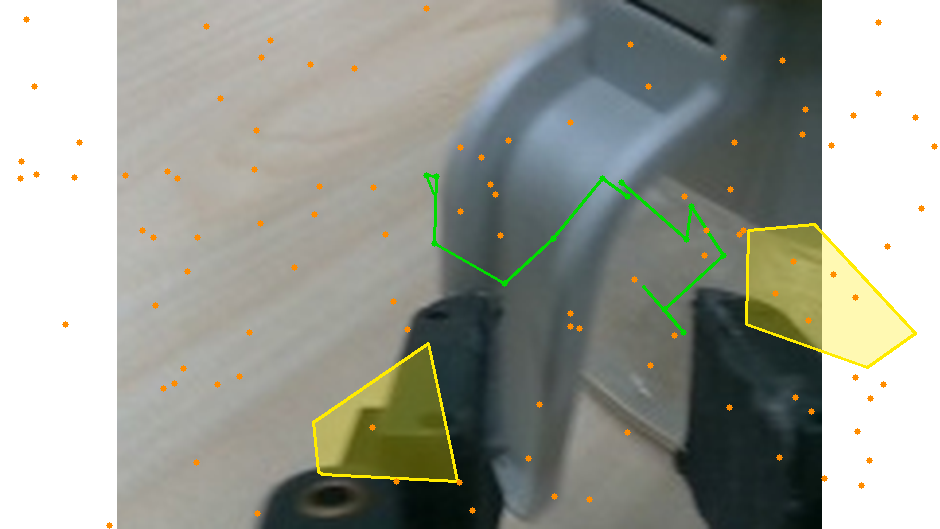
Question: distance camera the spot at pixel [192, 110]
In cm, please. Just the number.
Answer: 24.6

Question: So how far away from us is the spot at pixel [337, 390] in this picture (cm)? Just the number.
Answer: 18.2

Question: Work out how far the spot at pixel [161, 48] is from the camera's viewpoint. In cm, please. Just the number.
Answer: 26.6

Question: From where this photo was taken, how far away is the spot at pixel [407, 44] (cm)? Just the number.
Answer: 26.4

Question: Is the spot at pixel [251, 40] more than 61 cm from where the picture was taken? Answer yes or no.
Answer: no

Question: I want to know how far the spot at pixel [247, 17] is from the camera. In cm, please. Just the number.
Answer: 27.6

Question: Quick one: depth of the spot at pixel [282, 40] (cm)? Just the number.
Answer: 26.7

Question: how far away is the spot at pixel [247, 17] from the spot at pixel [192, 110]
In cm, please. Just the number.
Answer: 4.6

